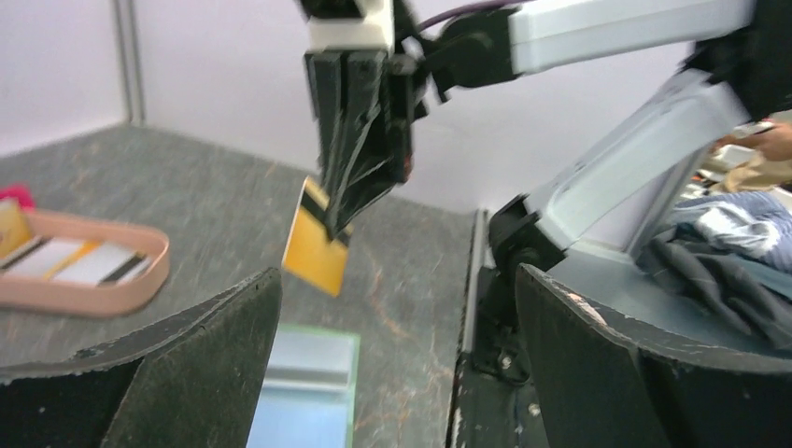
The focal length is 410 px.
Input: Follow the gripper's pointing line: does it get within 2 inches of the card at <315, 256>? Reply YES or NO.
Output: NO
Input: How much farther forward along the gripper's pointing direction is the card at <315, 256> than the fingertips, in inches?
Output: around 2.5 inches
